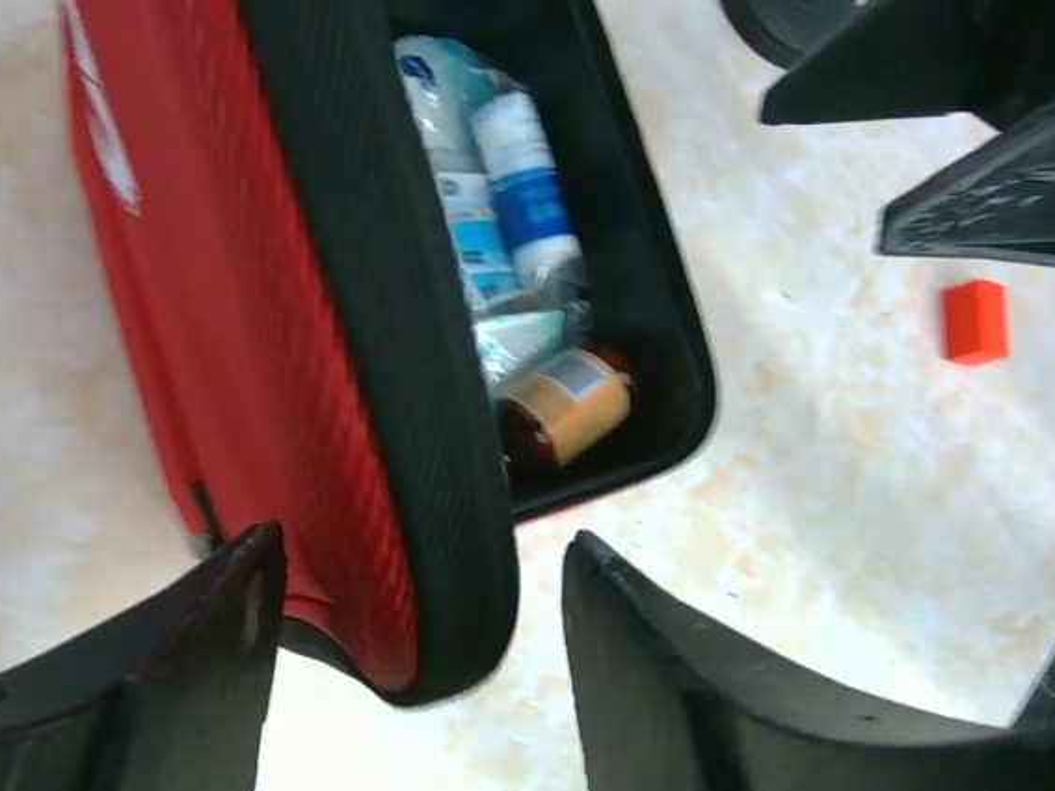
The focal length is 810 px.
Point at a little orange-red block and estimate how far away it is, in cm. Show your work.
Location: (975, 302)
Opposite edges: (973, 280), (978, 363)
Span in the image = sqrt((978 - 973)**2 + (363 - 280)**2) = 83 px
Actual span ~ 5.6 cm
Depth = focal length * actual span / span in the image = 810 * 5.6 / 83 = 54.7 cm
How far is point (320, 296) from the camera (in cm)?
13.2
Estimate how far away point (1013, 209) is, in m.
0.212
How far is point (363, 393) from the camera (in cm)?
13.5
